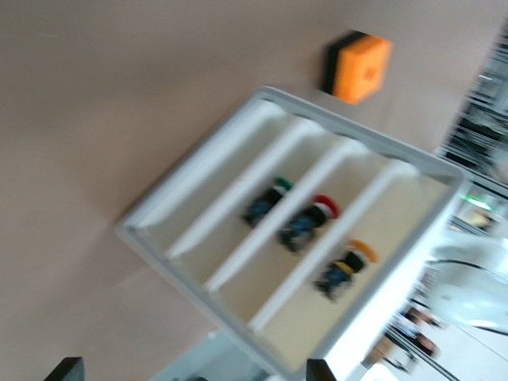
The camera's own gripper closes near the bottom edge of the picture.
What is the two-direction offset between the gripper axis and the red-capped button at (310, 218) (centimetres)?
right by 12.6 centimetres; up by 5.9 centimetres
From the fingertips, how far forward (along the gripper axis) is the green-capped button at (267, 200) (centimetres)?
35.9 centimetres
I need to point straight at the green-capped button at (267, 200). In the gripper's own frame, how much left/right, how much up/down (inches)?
right by 3.0 inches; up by 3.2 inches
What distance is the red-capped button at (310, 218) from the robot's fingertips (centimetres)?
34.8 centimetres
